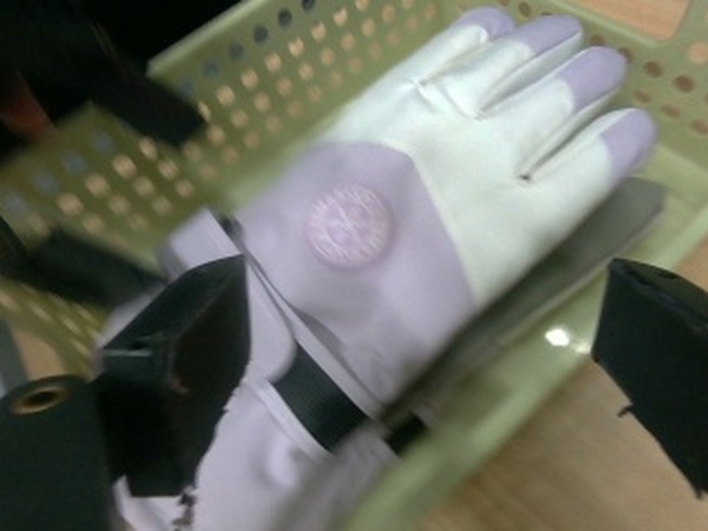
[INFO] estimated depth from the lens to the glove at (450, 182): 17 centimetres.
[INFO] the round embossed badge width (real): 3 centimetres.
